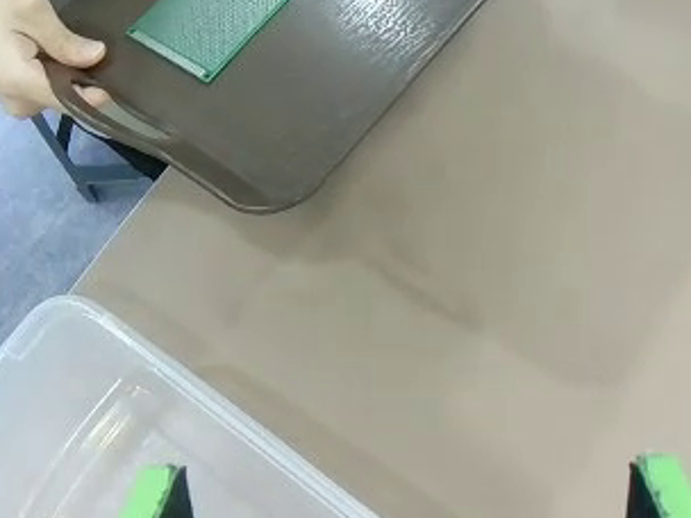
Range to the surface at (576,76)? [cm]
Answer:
Close to 60.5 cm.
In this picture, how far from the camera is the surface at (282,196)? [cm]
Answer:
Estimated at 43.4 cm.
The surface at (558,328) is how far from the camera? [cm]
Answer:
The depth is 53.5 cm.
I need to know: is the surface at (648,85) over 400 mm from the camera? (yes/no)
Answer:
Yes.
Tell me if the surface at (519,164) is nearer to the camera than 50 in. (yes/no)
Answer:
Yes.
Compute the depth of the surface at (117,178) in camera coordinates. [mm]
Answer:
1694 mm.
